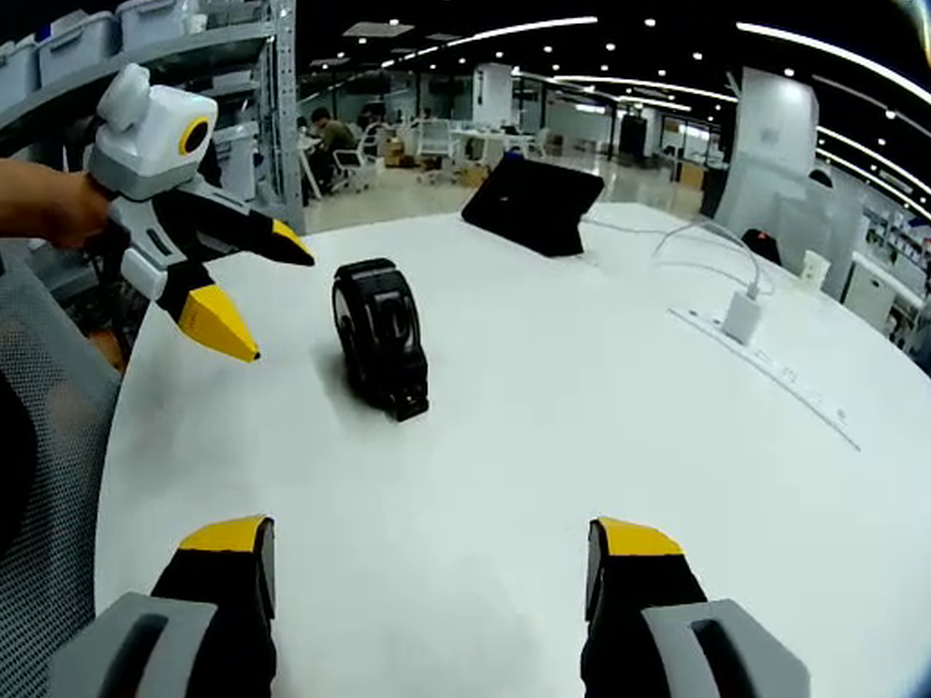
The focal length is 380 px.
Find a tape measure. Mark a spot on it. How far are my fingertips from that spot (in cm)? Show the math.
Where the fingertips would meet: pixel (444, 509), depth ≈ 12.5 cm
Tape measure: pixel (377, 332), depth ≈ 24.0 cm
Ahead = object depth - fingertip depth = 24.0 - 12.5 = 11.5 cm
Right of the fingertips ≈ -3.9 cm
Down from the fingertips ≈ -6.3 cm
Distance = sqrt(ahead^2 + right^2 + down^2) = sqrt(11.5^2 + (-3.9)^2 + (-6.3)^2) = 13.7 cm
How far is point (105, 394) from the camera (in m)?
0.251
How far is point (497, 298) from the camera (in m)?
0.404
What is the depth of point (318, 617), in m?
0.135
